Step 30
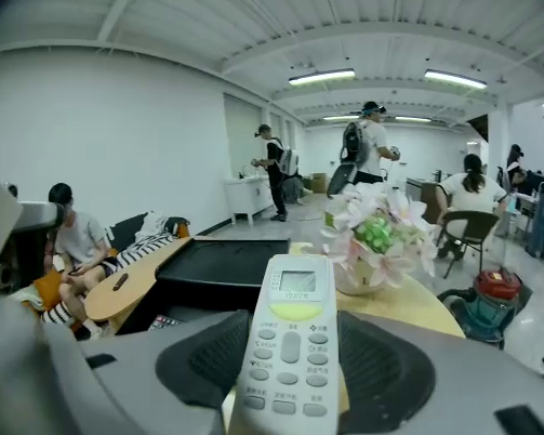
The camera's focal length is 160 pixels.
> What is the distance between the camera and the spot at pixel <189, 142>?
The spot at pixel <189, 142> sits about 2.28 metres away.
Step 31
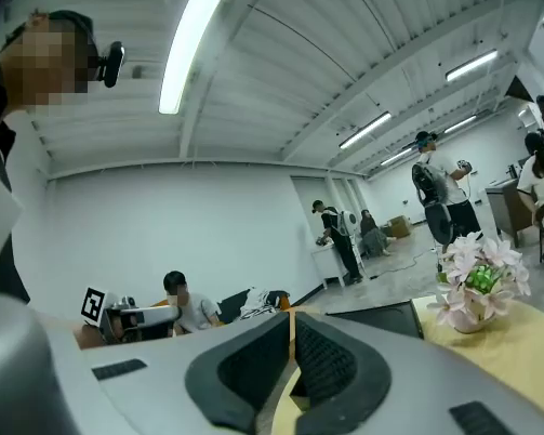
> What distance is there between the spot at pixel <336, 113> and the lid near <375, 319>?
Just about 2.81 metres.
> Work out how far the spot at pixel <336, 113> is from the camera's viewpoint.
2.23 metres, roughly.
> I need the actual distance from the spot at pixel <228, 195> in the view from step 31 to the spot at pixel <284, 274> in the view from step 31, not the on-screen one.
Close to 1.58 metres.
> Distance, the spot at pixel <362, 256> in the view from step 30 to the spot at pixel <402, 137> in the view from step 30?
Somewhere around 6.43 metres.
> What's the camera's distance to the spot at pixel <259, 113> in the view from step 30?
It's roughly 3.90 metres from the lens.
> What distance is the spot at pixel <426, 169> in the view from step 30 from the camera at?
I'd say 4.07 metres.
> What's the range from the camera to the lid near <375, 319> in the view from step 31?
0.30 metres or so.
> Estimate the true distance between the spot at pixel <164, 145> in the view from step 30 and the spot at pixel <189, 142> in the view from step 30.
It's about 0.41 metres.
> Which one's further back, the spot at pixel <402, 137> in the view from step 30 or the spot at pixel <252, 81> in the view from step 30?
The spot at pixel <402, 137> in the view from step 30, it's more distant.
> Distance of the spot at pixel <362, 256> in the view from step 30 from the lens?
About 0.21 metres from the camera.
